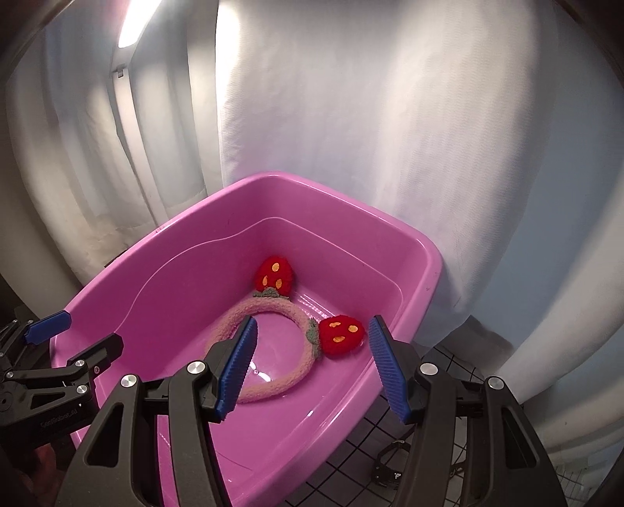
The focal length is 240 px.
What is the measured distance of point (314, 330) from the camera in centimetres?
31.4

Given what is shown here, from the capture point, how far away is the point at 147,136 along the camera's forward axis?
31.6 cm

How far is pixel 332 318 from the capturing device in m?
0.330

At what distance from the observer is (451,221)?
173 mm

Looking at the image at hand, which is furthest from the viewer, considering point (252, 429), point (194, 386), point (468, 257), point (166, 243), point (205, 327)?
point (205, 327)

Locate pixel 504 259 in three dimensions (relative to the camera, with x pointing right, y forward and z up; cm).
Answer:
(21.3, 20.6, 0.7)

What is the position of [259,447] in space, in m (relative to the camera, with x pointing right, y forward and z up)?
(-0.068, 0.234, -0.229)

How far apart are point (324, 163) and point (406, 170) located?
0.414 ft

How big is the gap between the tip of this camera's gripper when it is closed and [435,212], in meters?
0.147

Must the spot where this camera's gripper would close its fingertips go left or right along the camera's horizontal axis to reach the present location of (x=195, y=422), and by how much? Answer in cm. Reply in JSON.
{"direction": "left", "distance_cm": 3.4}

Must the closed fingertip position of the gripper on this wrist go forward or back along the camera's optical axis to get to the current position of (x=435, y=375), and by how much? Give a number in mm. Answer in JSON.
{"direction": "back", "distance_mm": 58}

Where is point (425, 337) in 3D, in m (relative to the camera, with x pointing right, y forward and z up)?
(0.134, 0.259, -0.086)

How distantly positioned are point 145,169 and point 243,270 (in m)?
0.278

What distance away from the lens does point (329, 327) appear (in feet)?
1.045

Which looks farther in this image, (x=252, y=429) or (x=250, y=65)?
(x=252, y=429)

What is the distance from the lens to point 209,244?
281 mm

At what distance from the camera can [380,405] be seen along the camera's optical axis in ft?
0.907

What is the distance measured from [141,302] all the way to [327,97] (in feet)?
1.049

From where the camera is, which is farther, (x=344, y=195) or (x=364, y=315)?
(x=364, y=315)

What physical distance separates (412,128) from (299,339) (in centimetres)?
30.2

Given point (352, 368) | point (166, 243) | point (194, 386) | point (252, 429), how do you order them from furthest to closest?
point (352, 368) → point (252, 429) → point (166, 243) → point (194, 386)

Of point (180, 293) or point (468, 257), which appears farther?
point (180, 293)

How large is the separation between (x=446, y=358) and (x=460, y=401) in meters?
0.319

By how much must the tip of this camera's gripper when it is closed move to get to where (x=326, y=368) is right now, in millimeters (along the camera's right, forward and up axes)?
(17, 181, -105)

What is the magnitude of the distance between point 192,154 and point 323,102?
34.3 cm

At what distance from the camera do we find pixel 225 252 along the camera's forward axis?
30.8 cm

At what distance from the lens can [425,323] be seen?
24.9cm
